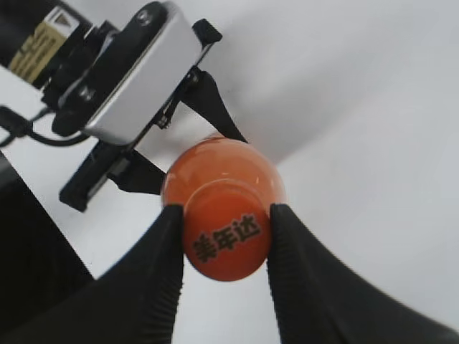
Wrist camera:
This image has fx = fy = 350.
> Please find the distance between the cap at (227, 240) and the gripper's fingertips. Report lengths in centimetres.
About 1.0 cm.
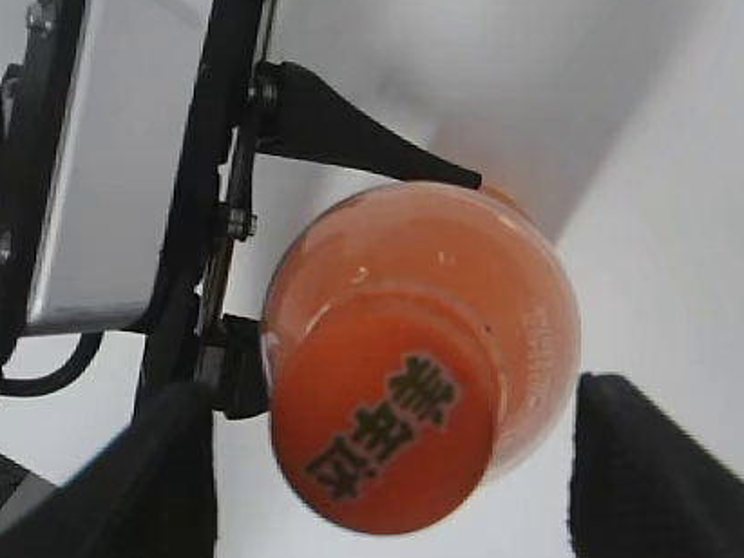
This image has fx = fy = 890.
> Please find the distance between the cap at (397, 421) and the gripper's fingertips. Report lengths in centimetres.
About 1.4 cm.
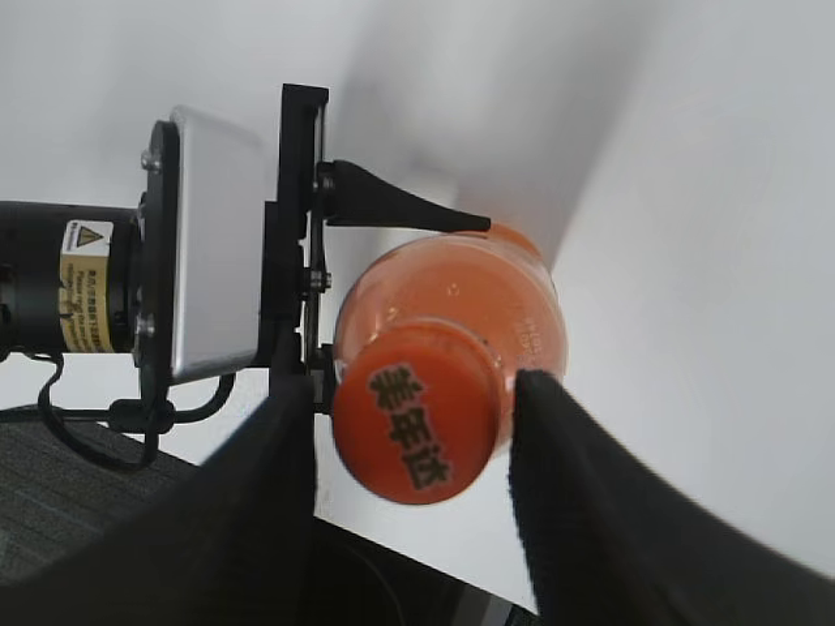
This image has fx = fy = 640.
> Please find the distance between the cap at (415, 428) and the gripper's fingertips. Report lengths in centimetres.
About 1.3 cm.
